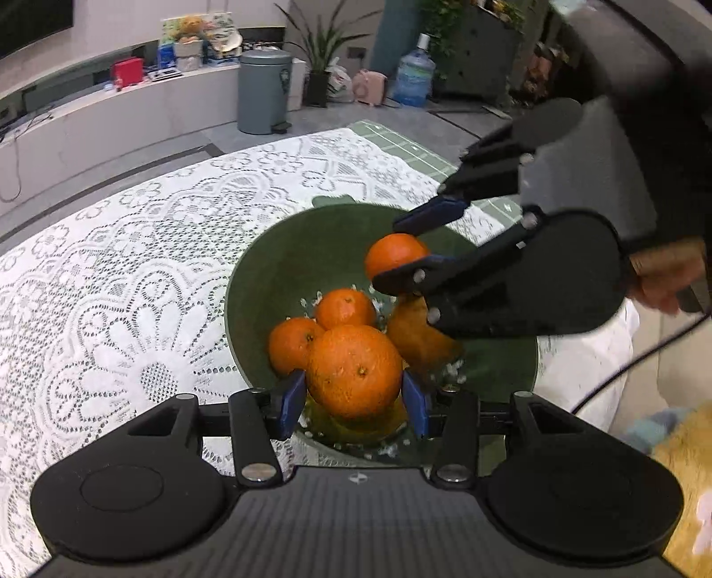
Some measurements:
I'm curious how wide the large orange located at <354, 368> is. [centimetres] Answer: 4.3
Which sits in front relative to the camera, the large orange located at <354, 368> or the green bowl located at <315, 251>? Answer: large orange
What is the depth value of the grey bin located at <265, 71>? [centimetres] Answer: 116.9
